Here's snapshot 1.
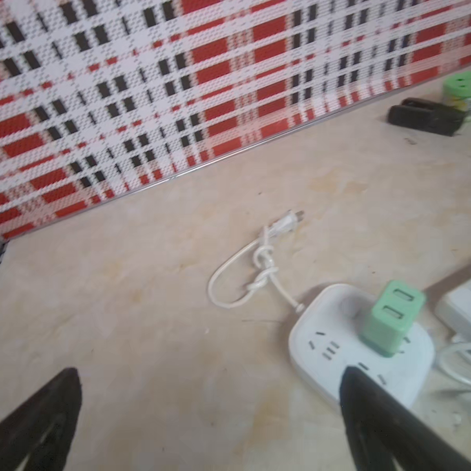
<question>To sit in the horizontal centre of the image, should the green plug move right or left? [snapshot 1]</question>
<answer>left</answer>
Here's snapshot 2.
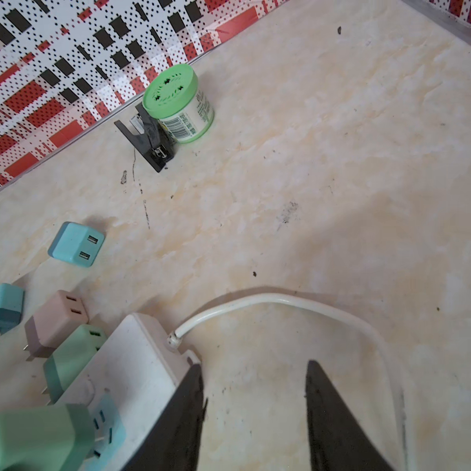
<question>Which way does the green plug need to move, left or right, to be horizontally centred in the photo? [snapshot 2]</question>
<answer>right</answer>
